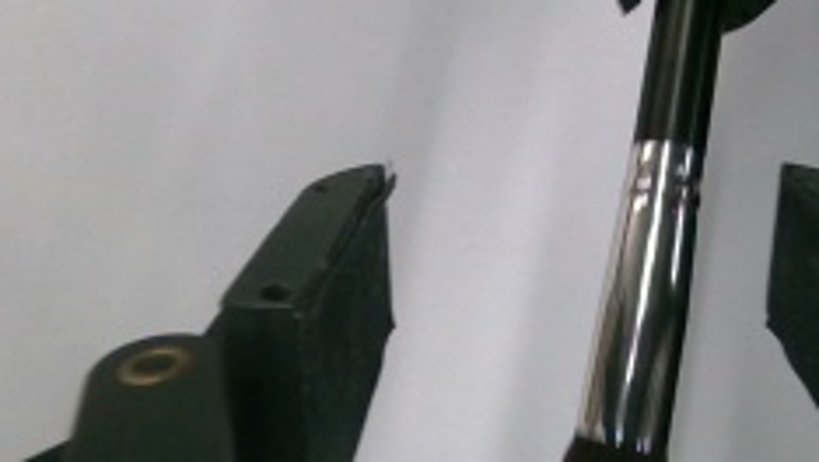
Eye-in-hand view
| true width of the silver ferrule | 1.2 centimetres |
